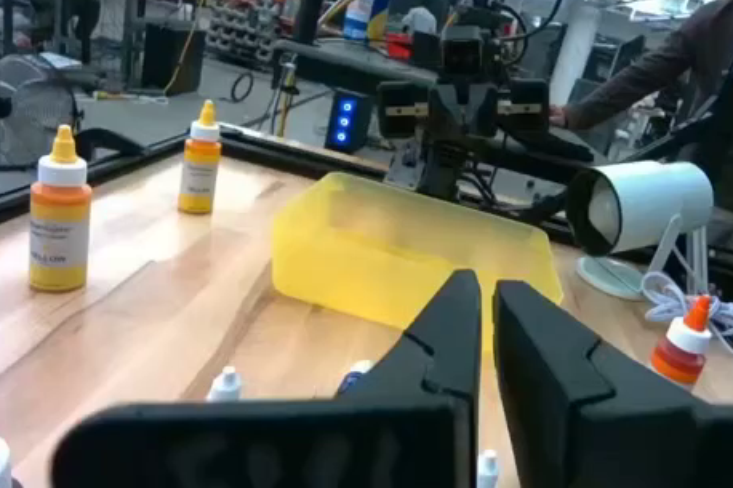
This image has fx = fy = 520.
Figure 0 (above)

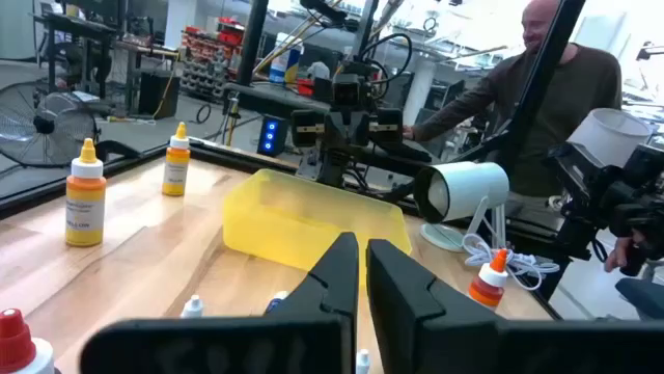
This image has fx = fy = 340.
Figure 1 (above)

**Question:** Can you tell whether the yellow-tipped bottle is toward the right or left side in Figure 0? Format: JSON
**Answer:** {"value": "left"}

